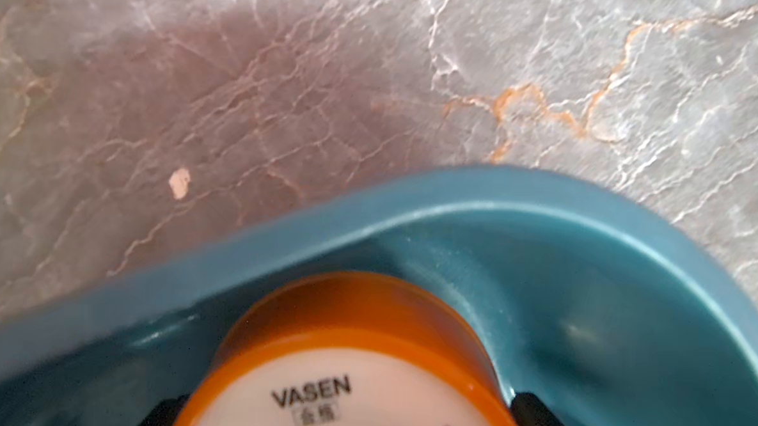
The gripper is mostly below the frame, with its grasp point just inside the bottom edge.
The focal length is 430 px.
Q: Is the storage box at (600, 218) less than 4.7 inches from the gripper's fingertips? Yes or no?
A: Yes.
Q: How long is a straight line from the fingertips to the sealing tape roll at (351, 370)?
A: It measures 3.8 centimeters.
